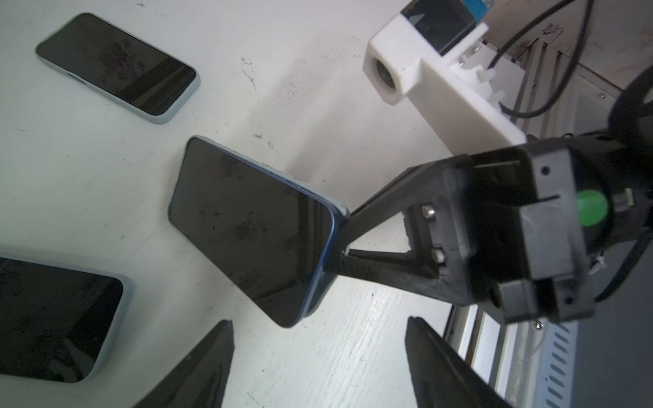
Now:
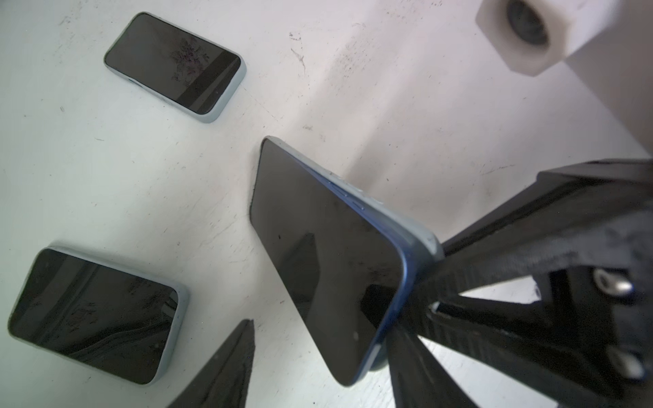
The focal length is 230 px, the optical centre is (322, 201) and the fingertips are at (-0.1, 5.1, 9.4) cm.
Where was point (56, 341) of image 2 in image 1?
out of view
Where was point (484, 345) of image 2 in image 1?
[375, 269]
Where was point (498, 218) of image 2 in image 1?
[379, 192]
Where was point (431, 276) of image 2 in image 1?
[344, 227]
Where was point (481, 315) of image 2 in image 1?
[376, 257]
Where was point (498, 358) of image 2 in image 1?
[382, 273]
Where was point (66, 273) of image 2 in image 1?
out of view
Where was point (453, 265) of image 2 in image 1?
[355, 219]
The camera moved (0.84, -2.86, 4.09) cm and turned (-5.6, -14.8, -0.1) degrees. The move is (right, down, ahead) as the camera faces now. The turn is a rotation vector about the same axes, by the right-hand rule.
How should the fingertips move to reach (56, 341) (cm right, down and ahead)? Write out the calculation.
Match in image 1: out of view, so can't triangulate
Estimated depth ~ 19.1 cm
Right of the camera ~ -22.2 cm
Down from the camera ~ 11.0 cm
From the fingertips = (right, down, depth) - fingertips = (-22.2, 11.0, 19.1) - (-0.1, 5.1, 9.4) = (-22.1, 5.9, 9.7) cm
Between the fingers? no
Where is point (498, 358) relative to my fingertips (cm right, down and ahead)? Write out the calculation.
Match in image 1: (382, 273)
Lens distortion: small
Corrected for the turn = (382, 273) rotated by (5.6, 14.8, 0.1) degrees = (449, 255)
Shift in y = 255 - 358 = -103 px
Pixels from centre = 255 - 201 = 54 px
Depth = (focal length * move down - pixels from centre * move ahead) / shift = (230 * (-2.86) - 54 * 4.09) / (-103) = (-657.8 - 220.86) / (-103) = -878.66 / (-103) = 8.5 cm
Right of the camera ~ 6.6 cm
Down from the camera ~ 5.5 cm
From the fingertips = (right, down, depth) - fingertips = (6.6, 5.5, 8.5) - (-0.1, 5.1, 9.4) = (6.7, 0.4, -0.9) cm
Between the fingers? no
